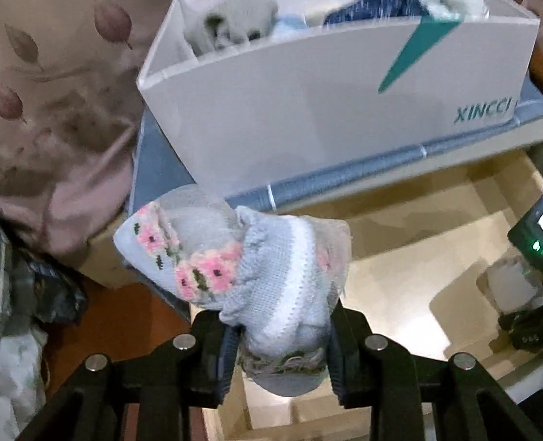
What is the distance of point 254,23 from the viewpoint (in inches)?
6.88

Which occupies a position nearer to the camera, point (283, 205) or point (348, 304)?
point (283, 205)

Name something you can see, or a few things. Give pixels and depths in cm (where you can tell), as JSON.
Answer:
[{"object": "open pale wooden drawer", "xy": [405, 258], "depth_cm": 31.3}, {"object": "leaf-patterned bedspread", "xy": [42, 16]}, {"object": "grey knitted garment", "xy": [235, 263], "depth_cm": 9.4}, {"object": "white cardboard box", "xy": [308, 103], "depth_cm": 16.8}]

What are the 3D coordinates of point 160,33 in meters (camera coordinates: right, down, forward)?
(-0.086, -0.142, 0.184)

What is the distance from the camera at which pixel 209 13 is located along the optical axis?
0.169 meters

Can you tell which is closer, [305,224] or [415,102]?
[305,224]

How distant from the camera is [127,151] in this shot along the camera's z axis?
0.558 metres

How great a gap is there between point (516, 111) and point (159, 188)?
356 millimetres

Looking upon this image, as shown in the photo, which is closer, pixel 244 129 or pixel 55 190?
pixel 244 129

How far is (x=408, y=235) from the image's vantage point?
32.5 cm

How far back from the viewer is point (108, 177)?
0.562 meters

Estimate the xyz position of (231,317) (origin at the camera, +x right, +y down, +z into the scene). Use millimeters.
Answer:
(-13, 30, 90)

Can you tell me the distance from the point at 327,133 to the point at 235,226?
119 mm

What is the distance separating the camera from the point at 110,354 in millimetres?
646

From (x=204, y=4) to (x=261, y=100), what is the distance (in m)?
0.226

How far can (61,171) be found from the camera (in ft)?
1.834

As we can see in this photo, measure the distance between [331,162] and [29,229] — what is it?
2.611ft

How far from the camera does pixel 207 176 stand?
206 millimetres
